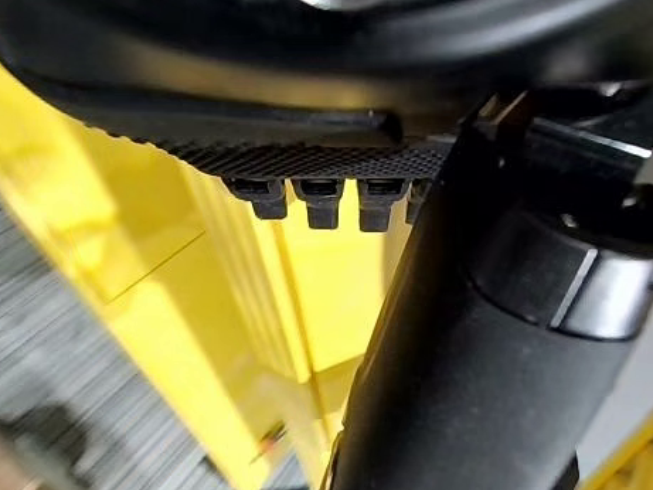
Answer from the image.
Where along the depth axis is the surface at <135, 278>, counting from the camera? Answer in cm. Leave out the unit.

66.4

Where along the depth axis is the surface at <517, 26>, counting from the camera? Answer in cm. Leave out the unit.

4.2

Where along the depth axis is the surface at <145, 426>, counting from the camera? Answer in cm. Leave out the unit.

108.5

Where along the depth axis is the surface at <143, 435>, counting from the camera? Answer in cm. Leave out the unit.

109.3

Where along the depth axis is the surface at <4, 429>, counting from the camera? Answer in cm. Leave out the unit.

80.7

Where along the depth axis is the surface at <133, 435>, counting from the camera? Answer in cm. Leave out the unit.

106.9

